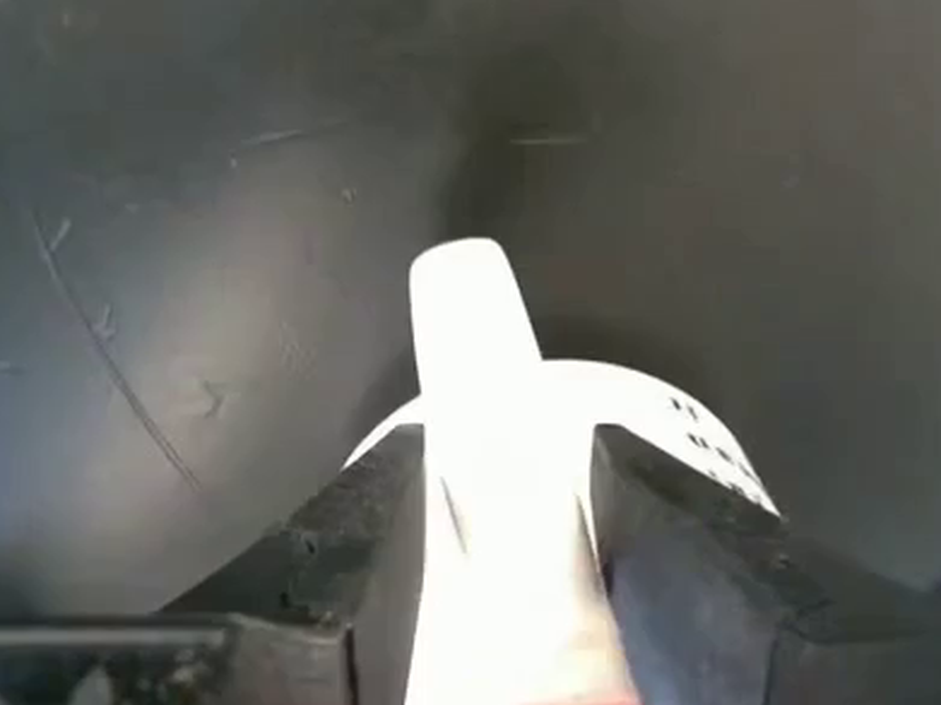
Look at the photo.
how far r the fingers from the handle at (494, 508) 0.5in
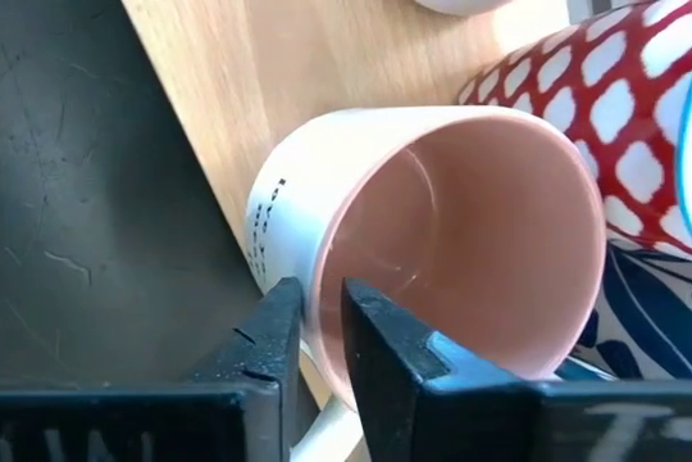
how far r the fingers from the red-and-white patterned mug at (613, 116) 3.7in
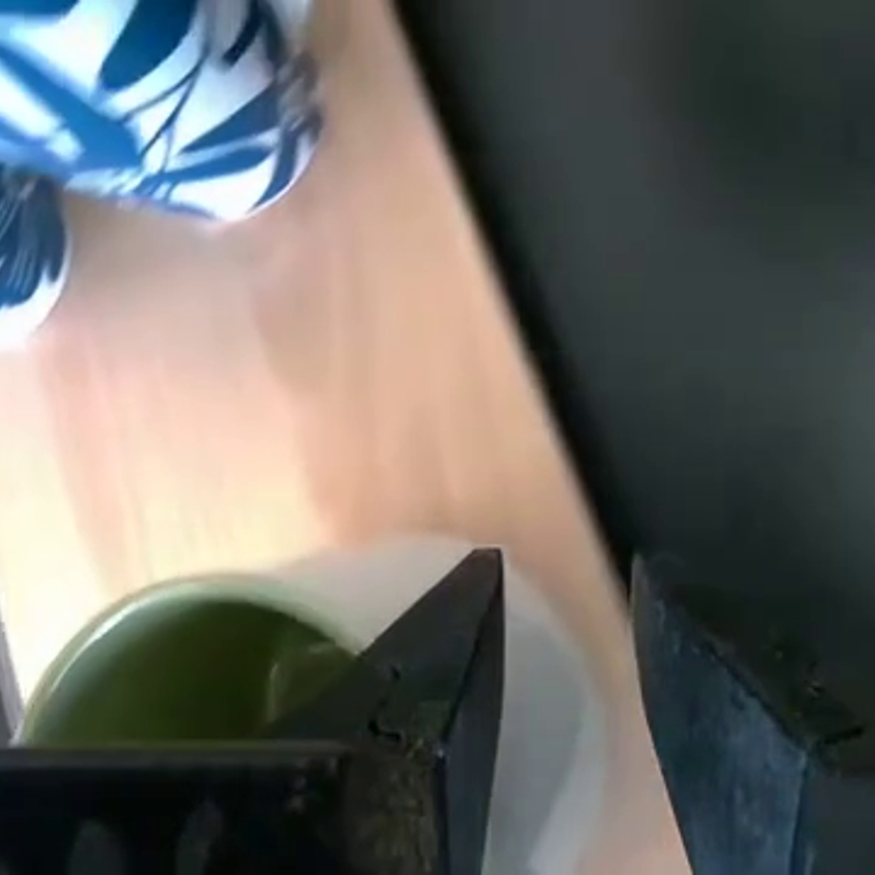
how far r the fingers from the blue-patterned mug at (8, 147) 6.0in
